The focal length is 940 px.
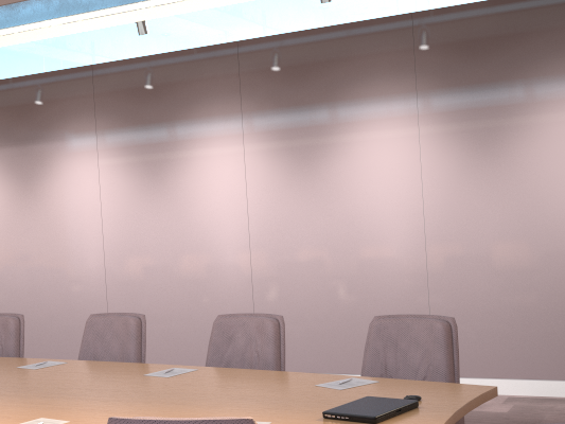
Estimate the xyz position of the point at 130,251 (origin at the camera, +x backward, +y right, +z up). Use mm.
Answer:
(-8768, -1428, -374)

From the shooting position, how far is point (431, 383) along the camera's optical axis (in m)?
4.08

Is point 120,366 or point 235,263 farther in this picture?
point 235,263

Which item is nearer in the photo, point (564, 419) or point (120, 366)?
point (120, 366)

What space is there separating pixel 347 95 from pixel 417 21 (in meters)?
0.81

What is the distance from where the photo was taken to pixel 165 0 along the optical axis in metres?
3.83

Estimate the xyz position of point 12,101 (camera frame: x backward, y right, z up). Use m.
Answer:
(-9.30, -2.72, 1.12)

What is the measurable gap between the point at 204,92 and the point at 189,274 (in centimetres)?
164

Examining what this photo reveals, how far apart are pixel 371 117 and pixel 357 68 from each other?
420 mm

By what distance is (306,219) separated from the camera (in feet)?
26.4

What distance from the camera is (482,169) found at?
7.45 meters

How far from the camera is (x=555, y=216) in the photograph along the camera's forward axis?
23.8 feet

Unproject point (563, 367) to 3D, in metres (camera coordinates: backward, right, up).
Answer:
(-7.24, 2.09, -1.17)

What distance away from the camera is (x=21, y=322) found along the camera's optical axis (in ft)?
19.9

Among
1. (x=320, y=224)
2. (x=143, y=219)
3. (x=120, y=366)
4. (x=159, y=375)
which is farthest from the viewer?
(x=143, y=219)

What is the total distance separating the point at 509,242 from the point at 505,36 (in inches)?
61.6

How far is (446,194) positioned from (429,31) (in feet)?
4.25

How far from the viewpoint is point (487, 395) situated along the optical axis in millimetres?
3853

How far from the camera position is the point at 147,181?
8672 millimetres

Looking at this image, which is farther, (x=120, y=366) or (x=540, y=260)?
(x=540, y=260)

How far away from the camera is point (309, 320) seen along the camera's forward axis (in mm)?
8061

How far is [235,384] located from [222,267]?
4.13m

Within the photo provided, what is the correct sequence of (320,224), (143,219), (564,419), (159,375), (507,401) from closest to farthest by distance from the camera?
(159,375) → (564,419) → (507,401) → (320,224) → (143,219)
